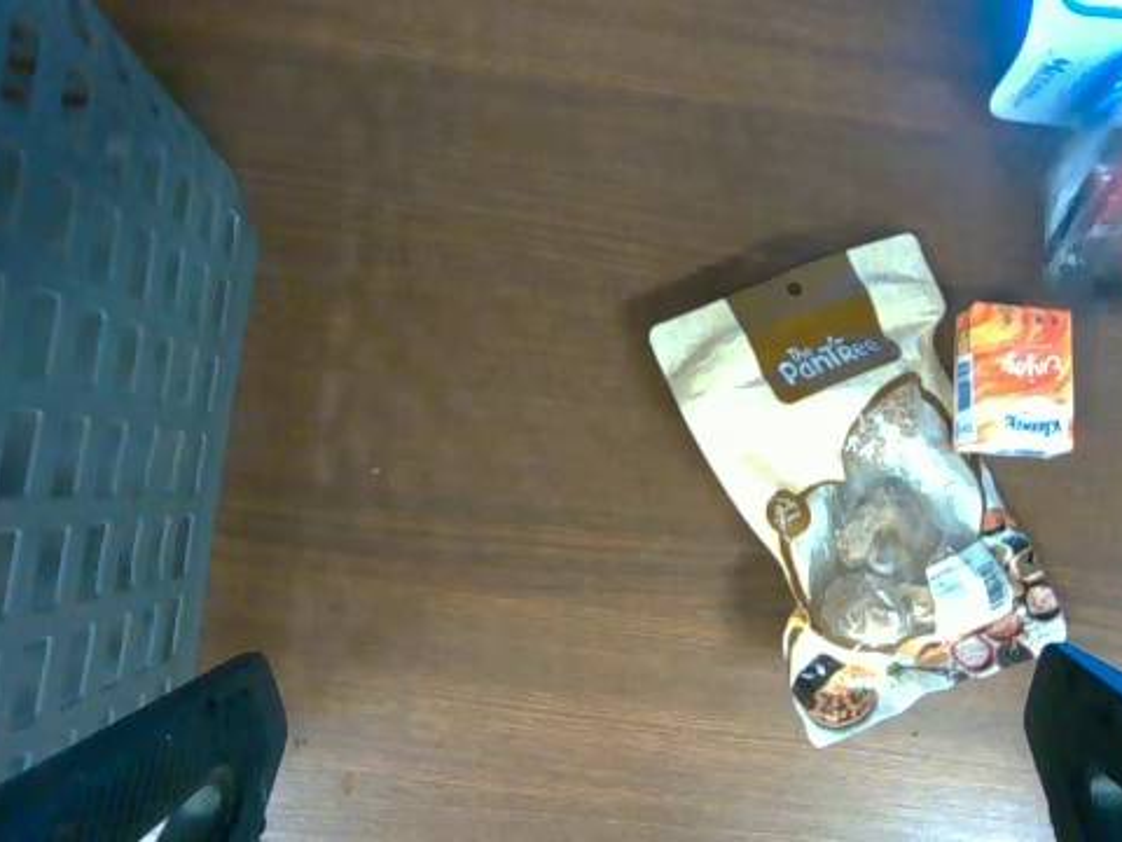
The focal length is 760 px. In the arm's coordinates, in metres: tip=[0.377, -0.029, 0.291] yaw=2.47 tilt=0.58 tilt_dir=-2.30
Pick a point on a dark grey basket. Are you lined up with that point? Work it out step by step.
Dark grey basket: pixel (85, 246)
Spot straight below the gripper: (635, 560)
Offset right in the image ≈ -0.190 m
Offset up in the image ≈ 0.110 m
Image right, in the arm's axes = (cos(yaw), sin(yaw)) = (cos(2.47), sin(2.47)) = (-0.783, 0.622)
Image up, in the arm's axes = (-sin(yaw), cos(yaw)) = (-0.622, -0.783)
Move = offset right · image right + offset up · image up = -0.190 · (-0.783, 0.622) + 0.110 · (-0.622, -0.783) = (0.080, -0.204) m
Target = tip + move = (0.377, -0.029) + (0.080, -0.204) = (0.457, -0.233) m
Distance to move = √(0.080² + (-0.204)²) = 0.219 m
Lined up (within 0.02 m)? 0.219 ≥ 0.02, so no
